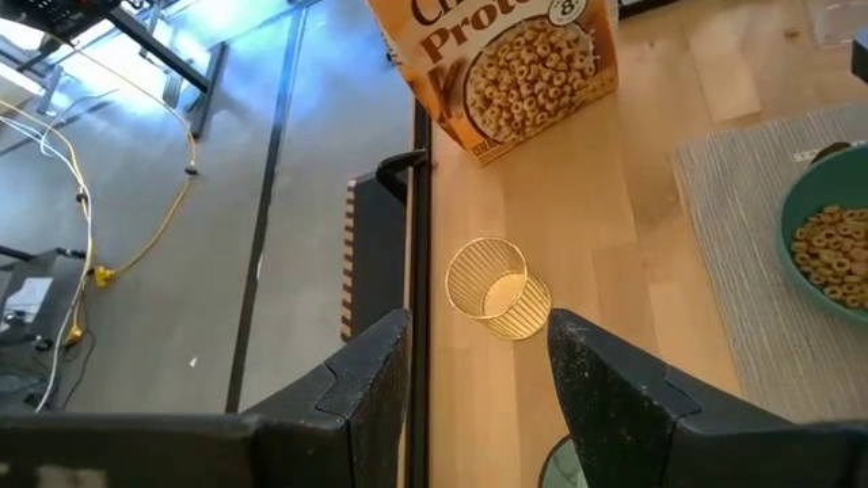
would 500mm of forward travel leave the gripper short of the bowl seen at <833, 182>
nope
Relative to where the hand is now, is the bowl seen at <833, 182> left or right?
right
